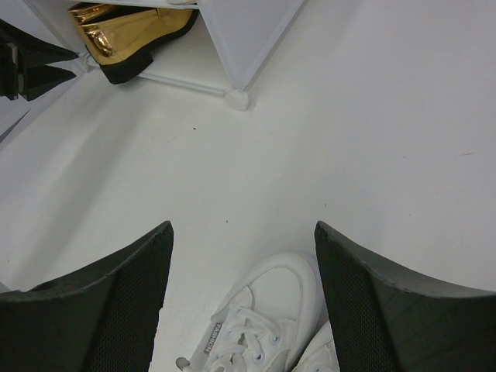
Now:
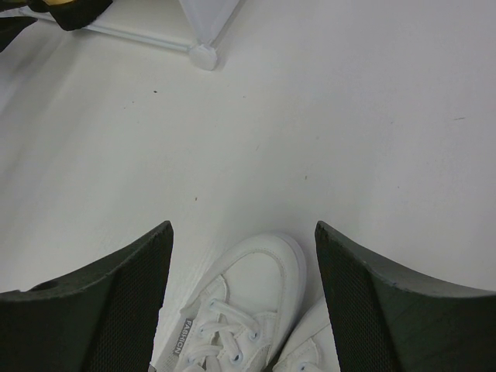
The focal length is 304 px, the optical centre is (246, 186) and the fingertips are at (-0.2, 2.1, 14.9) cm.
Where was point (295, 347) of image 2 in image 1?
[312, 352]
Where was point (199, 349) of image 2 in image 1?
[227, 347]
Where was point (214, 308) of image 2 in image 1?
[240, 314]
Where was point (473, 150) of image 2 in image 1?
[480, 183]
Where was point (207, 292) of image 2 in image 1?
[235, 300]
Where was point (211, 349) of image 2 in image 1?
[237, 348]
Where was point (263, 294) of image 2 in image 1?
[283, 303]
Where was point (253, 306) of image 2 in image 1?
[275, 313]
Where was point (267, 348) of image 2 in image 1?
[287, 352]
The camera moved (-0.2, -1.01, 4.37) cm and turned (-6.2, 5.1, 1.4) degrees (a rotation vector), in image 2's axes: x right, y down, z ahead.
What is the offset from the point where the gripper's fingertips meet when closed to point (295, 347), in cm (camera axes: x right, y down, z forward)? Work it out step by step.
Same point in image 1: (312, 352)
Lens distortion: small
Without the rotation = (312, 352) rotated by (6.2, -5.1, -1.4) degrees = (285, 308)
Parallax in y = 308 − 347 = -39 px
Pixels from centre = 308 − 186 = 122 px
Depth = (focal length × move down − pixels from centre × move ahead) / parallax = (304 × (-1.01) − 122 × 4.37) / (-39) = (-307.04 − 533.14) / (-39) = -840.18 / (-39) = 21.5 cm
Right of the camera = (x − centre x) × depth / focal length = (295 − 246) × 21.5 / 304 = 3.5 cm
Down from the camera = (y − centre y) × depth / focal length = (347 − 186) × 21.5 / 304 = 11.4 cm
From the fingertips = (right, down, depth) − fingertips = (3.5, 11.4, 21.5) − (-0.2, 2.1, 14.9) = (3.7, 9.3, 6.6) cm
Between the fingers? no
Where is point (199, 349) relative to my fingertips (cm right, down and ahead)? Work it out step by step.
Same point in image 1: (227, 347)
Lens distortion: small
Without the rotation = (227, 347) rotated by (6.2, -5.1, -1.4) degrees = (205, 309)
Parallax in y = 309 − 349 = -40 px
Pixels from centre = 309 − 186 = 123 px
Depth = (focal length × move down − pixels from centre × move ahead) / parallax = (304 × (-1.01) − 123 × 4.37) / (-40) = (-307.04 − 537.51) / (-40) = -844.55 / (-40) = 21.1 cm
Right of the camera = (x − centre x) × depth / focal length = (199 − 246) × 21.1 / 304 = -3.3 cm
Down from the camera = (y − centre y) × depth / focal length = (349 − 186) × 21.1 / 304 = 11.3 cm
From the fingertips = (right, down, depth) − fingertips = (-3.3, 11.3, 21.1) − (-0.2, 2.1, 14.9) = (-3.1, 9.2, 6.2) cm
Between the fingers? no
